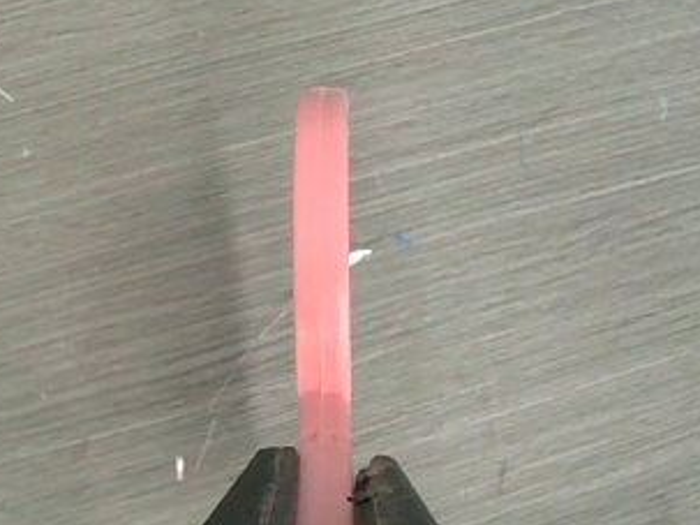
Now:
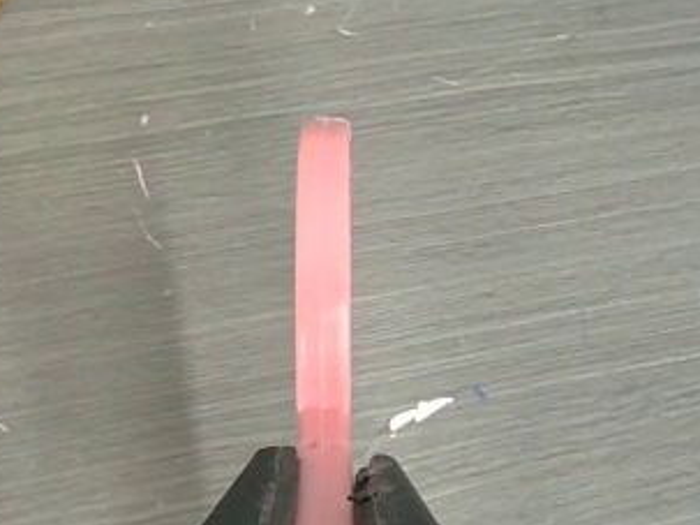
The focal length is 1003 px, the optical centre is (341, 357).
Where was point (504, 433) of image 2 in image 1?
[434, 285]
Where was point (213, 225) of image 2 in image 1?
[73, 67]
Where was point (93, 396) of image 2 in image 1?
out of view
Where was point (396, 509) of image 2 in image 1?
on the gripper
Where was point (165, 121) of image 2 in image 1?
out of view
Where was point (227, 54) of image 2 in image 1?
out of view
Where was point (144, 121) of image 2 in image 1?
out of view
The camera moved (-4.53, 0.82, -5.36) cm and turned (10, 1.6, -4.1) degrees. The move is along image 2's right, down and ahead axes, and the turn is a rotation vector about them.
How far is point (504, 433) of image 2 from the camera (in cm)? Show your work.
Same point in image 1: (434, 285)
Lens distortion: small
Without the rotation = (434, 285) rotated by (-10, -1.6, 4.1) degrees = (405, 466)
Disparity in x = 405 - 504 = -99 px
Pixels from centre = 405 - 341 = 64 px
Depth = (focal length × move right - pixels from centre × move ahead) / disparity = (1003 × (-4.53) - 64 × (-5.36)) / (-99) = (-4543.59 - (-343.04)) / (-99) = -4200.55 / (-99) = 42.4 cm
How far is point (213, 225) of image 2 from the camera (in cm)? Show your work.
Same point in image 1: (73, 67)
Lens distortion: small
Without the rotation = (73, 67) rotated by (-10, -1.6, 4.1) degrees = (68, 229)
Disparity in x = 68 - 213 = -145 px
Pixels from centre = 68 - 341 = -273 px
Depth = (focal length × move right - pixels from centre × move ahead) / disparity = (1003 × (-4.53) - (-273) × (-5.36)) / (-145) = (-4543.59 - 1463.28) / (-145) = -6006.87 / (-145) = 41.4 cm
